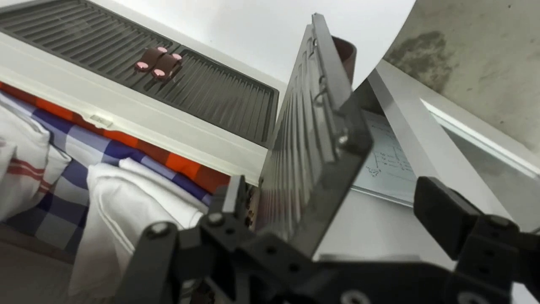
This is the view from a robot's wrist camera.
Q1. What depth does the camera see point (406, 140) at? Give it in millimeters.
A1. about 758 mm

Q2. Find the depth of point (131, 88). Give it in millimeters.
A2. about 388 mm

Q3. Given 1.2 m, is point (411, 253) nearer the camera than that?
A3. yes

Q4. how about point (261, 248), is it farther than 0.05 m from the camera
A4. yes

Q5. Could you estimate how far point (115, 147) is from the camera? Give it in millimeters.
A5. about 359 mm

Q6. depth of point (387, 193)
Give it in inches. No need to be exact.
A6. about 40 in

